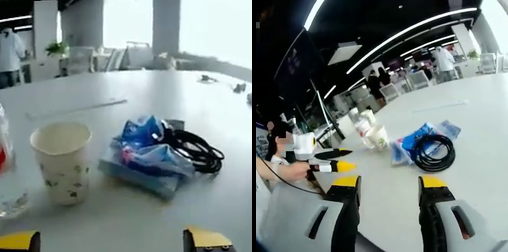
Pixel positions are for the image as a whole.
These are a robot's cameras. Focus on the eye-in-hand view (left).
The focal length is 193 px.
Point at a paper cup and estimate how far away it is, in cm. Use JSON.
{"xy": [61, 161], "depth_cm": 17.8}
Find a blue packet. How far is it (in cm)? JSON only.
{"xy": [146, 155], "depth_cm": 24.3}
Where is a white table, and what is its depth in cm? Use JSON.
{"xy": [97, 228], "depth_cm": 19.5}
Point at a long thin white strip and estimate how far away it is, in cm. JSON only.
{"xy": [74, 108], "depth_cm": 52.6}
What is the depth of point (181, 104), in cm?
57.3
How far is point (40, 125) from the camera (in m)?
0.43
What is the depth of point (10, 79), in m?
2.37
